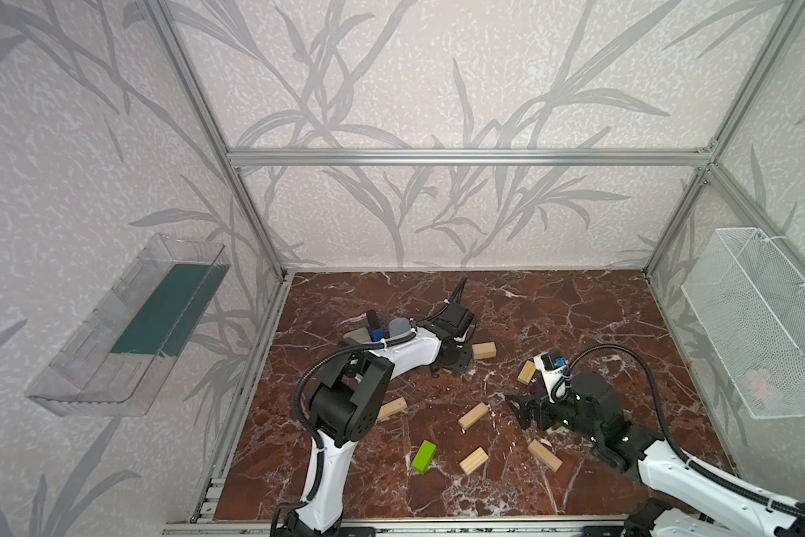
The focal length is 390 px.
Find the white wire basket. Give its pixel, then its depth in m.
(769, 354), 0.803 m
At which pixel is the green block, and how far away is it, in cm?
(425, 453), 85.4 cm
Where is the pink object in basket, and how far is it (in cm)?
(757, 382), 76.7 cm
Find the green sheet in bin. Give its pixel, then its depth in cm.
(169, 315), 65.1 cm
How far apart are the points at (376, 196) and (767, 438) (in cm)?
108.4
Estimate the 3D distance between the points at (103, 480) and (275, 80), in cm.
82.9
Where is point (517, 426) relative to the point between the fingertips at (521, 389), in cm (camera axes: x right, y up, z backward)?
0.4, -10.4, -7.6
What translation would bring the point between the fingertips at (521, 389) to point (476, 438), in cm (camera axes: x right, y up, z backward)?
-9.4, -12.6, -6.1
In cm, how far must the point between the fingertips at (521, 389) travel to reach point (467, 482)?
23.2
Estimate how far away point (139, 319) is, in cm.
70.0
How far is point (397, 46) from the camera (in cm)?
80.3
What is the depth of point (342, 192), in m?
1.066
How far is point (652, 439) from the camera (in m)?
0.601
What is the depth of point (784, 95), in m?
0.791
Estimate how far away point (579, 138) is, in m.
0.962
